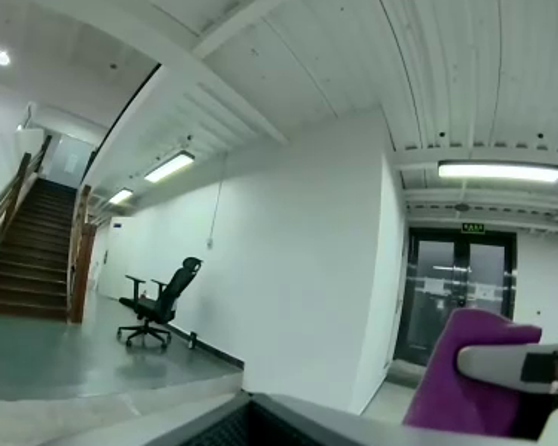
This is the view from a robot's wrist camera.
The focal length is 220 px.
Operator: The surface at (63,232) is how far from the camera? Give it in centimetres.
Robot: The camera is 311.1 cm from the surface at (63,232).
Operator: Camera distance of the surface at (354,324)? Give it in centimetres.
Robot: About 145.5 cm from the camera.
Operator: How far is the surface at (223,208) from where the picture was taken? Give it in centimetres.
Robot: Estimated at 274.0 cm.
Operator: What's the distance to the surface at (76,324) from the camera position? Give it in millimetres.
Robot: The camera is 1838 mm from the surface at (76,324).
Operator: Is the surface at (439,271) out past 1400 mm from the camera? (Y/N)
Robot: Y
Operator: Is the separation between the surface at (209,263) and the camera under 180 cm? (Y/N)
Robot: N
